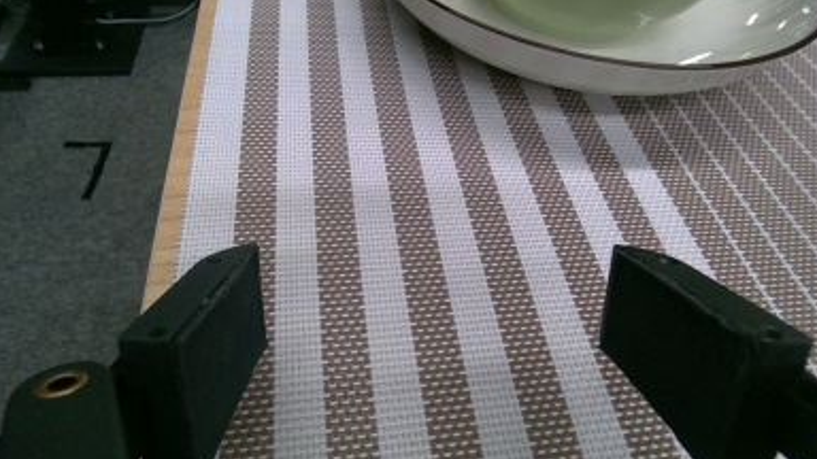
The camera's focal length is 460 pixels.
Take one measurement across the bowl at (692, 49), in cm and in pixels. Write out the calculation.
Actual size ≈ 11.0 cm
Edges: (452, 43), (807, 43)
Size in the image = 807 − 452 = 355 px
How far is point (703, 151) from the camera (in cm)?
16.0
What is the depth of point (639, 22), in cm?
16.8
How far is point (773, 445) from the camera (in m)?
0.063
